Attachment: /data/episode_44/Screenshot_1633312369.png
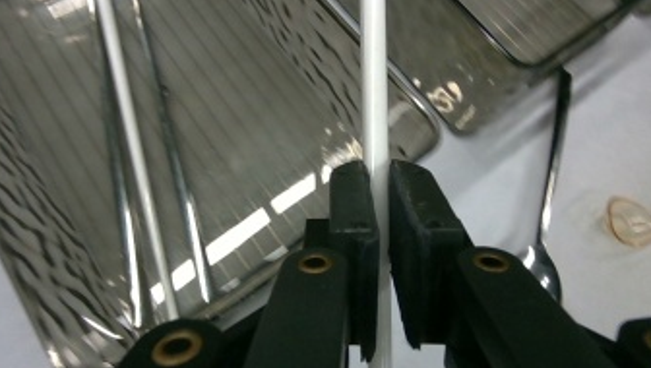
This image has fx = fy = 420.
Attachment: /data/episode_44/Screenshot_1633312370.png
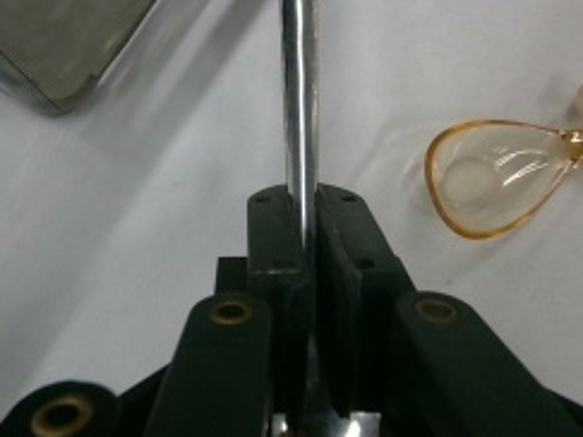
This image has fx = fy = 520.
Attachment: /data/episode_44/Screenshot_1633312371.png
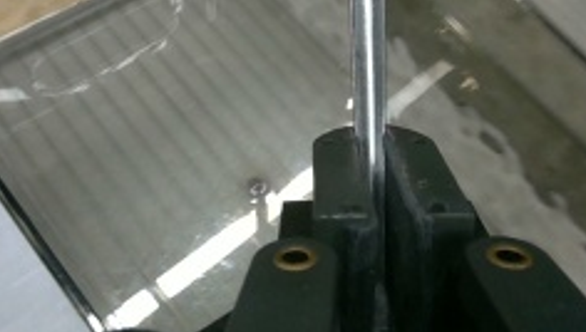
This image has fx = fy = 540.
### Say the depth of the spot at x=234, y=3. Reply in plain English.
Somewhere near 275 millimetres.

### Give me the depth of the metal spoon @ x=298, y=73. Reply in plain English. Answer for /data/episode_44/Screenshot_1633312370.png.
95 millimetres, roughly.

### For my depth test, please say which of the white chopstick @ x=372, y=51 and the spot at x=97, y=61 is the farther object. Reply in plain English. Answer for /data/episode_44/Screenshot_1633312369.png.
The more distant is the spot at x=97, y=61.

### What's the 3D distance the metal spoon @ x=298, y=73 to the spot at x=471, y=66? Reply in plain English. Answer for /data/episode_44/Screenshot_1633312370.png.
62 millimetres or so.

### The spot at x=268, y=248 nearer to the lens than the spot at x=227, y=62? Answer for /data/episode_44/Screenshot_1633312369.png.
yes

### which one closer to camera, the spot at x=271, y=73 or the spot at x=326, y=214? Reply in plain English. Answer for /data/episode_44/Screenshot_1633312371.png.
The closer one is the spot at x=326, y=214.

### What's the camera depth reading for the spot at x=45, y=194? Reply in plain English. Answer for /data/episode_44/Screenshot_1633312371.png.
Estimated at 223 millimetres.

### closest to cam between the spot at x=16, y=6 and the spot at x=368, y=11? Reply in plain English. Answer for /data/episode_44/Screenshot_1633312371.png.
The spot at x=368, y=11, by the look of it.

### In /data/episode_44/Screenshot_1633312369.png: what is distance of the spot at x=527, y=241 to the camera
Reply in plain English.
231 millimetres from the camera.

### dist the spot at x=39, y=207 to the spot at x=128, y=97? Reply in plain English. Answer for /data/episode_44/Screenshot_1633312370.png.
35 millimetres

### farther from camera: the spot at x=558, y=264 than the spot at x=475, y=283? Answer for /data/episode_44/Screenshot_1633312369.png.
yes

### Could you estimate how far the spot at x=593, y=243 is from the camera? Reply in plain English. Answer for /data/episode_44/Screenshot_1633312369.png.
I'd say 233 millimetres.

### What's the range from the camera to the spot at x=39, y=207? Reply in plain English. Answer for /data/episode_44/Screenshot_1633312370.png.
It's about 122 millimetres away.

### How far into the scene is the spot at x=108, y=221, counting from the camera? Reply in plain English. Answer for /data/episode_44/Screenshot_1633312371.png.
Maybe 223 millimetres.

